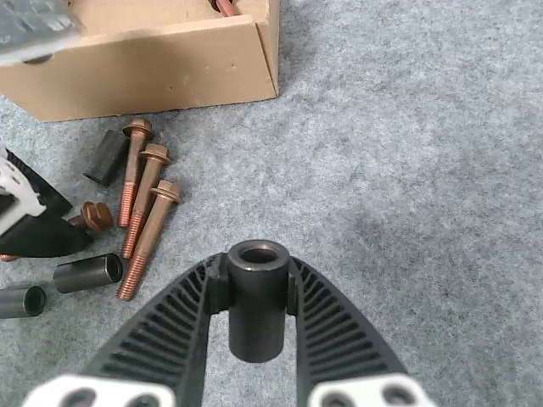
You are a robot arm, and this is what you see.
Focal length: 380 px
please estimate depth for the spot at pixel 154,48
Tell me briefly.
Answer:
The camera is 21.9 cm from the spot at pixel 154,48.
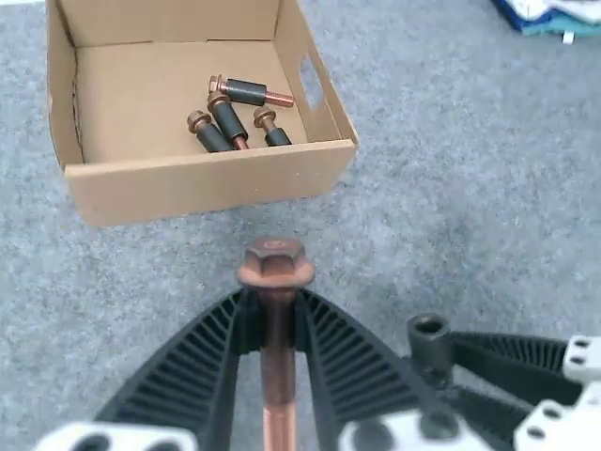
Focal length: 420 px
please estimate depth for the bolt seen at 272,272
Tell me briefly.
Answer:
The camera is 11.8 cm from the bolt seen at 272,272.
